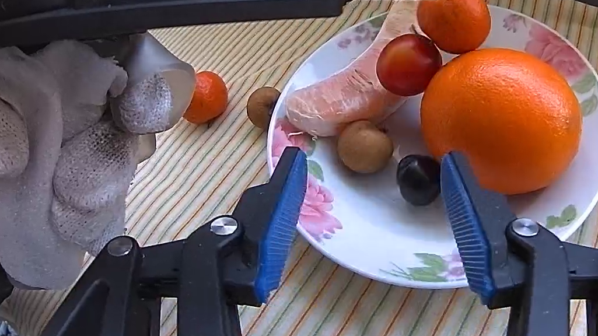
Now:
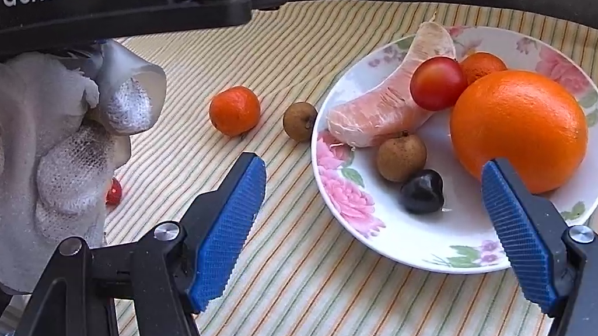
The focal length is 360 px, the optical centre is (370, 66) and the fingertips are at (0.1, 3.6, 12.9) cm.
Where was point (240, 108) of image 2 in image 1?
[204, 94]
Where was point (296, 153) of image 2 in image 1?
[260, 142]
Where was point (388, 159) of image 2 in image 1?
[351, 150]
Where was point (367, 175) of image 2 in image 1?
[328, 168]
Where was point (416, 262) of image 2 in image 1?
[371, 272]
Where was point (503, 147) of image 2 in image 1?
[476, 136]
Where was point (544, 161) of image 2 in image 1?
[527, 154]
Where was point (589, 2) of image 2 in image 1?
out of view
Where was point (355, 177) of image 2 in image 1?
[314, 169]
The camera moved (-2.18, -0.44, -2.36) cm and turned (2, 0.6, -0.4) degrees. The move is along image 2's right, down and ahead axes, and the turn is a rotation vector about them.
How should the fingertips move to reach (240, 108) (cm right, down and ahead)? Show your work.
Match in image 1: (204, 94)
Lens distortion: too large to triangulate
Depth ≈ 25.0 cm
Right of the camera ≈ -9.5 cm
Down from the camera ≈ 3.1 cm
From the fingertips = (right, down, depth) − fingertips = (-9.5, 3.1, 25.0) − (0.1, 3.6, 12.9) = (-9.6, -0.5, 12.1) cm
Would closing now pinch that exact spot? no
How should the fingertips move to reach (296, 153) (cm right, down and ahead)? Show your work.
Match in image 1: (260, 142)
Lens distortion: small
Corrected for the turn = (260, 142) rotated by (-2, -0.6, 0.4) degrees = (254, 155)
Parallax in x = 254 − 296 = -42 px
Pixels from centre = 254 − 370 = -116 px
Depth = (focal length × move right − pixels from centre × move ahead) / parallax = (360 × (-2.18) − (-116) × (-2.36)) / (-42) = (-784.8 − 273.76) / (-42) = -1058.56 / (-42) = 25.2 cm
Right of the camera ≈ -5.4 cm
Down from the camera ≈ 6.3 cm
From the fingertips = (right, down, depth) − fingertips = (-5.4, 6.3, 25.2) − (0.1, 3.6, 12.9) = (-5.5, 2.7, 12.3) cm
Would closing now pinch that exact spot? no
